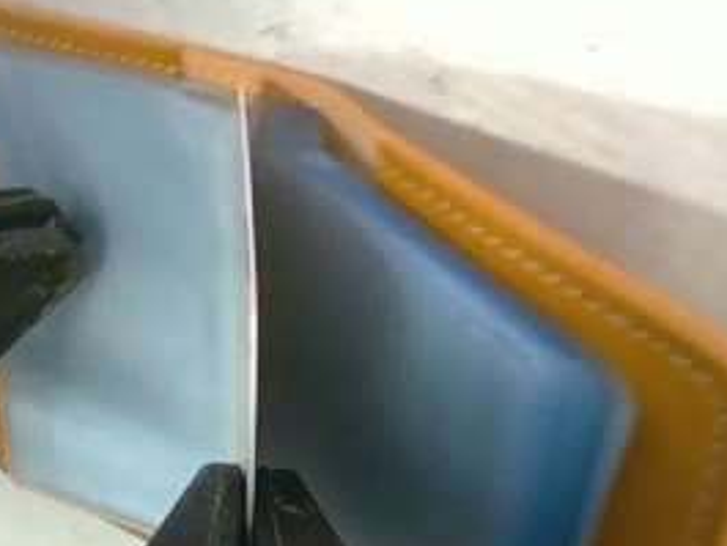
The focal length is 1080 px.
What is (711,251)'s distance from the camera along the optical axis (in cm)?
12.8

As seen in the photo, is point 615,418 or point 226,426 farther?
point 226,426

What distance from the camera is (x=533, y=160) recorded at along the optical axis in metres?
0.135

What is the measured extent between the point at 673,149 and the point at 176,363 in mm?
87

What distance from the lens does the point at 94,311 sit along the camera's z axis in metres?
0.186

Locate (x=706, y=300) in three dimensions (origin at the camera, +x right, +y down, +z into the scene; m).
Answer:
(0.040, 0.003, 0.131)

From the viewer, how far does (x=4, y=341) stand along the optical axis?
0.176 meters

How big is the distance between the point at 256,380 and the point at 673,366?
70 millimetres

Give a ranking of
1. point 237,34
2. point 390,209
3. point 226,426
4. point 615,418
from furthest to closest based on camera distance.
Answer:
point 226,426 > point 237,34 > point 390,209 > point 615,418

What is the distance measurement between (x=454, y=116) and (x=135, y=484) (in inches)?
3.86

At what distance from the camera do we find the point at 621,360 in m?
0.104

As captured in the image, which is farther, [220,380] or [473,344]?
[220,380]

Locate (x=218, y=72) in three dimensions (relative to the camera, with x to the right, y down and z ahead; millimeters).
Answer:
(-21, -28, 153)

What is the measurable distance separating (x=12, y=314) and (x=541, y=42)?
96 millimetres

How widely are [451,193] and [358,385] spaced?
2.7 cm

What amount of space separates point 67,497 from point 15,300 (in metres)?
0.057

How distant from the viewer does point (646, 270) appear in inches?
5.25

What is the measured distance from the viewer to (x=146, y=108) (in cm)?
15.5

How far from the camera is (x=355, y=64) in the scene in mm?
143

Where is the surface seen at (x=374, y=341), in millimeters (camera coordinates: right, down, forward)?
(1, 8, 124)

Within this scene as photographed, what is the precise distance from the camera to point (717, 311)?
13.0 cm

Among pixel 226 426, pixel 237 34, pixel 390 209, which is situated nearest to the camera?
pixel 390 209

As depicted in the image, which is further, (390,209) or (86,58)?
(86,58)
